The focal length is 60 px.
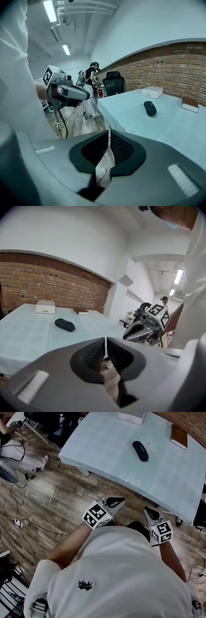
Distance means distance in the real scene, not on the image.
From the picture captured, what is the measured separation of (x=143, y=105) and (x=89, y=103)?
4.222ft

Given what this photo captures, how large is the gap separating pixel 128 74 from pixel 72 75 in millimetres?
3845

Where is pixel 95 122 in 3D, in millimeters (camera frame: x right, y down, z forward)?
(-192, 481, 1508)

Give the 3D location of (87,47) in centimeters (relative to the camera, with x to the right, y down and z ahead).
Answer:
(-106.9, -336.7, 290.3)

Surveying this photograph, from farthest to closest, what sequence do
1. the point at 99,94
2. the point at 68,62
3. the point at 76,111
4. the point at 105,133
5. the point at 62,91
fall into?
1. the point at 68,62
2. the point at 99,94
3. the point at 76,111
4. the point at 62,91
5. the point at 105,133

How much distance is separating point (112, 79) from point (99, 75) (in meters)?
2.454

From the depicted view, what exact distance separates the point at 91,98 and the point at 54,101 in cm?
131.5

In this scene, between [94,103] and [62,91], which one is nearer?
[62,91]

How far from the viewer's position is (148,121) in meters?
0.288

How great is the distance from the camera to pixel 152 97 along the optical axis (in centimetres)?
53.5

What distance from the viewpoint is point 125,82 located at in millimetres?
1418

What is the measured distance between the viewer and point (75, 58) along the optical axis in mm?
3505

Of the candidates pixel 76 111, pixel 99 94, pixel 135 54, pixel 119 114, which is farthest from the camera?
pixel 99 94

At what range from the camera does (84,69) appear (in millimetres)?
3886

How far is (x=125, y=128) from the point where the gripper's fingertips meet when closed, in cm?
23.8

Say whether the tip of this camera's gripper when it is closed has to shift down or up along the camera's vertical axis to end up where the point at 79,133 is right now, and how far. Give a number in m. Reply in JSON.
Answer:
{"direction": "down", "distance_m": 0.597}

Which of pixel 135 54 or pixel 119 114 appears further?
pixel 135 54

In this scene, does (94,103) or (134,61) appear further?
(94,103)

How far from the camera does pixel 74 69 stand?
12.099 feet

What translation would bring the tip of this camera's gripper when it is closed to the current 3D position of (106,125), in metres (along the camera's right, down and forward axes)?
(0.053, 0.312, 0.858)

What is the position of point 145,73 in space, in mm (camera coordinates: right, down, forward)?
(713, -503, 819)

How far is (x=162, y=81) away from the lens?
0.586m

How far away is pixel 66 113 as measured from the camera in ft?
6.870

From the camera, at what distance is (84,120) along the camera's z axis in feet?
5.326

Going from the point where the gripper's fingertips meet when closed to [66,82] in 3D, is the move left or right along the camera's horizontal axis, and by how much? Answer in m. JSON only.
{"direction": "left", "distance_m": 0.149}

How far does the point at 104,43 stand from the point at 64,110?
9.712 ft

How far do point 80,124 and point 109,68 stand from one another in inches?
78.81
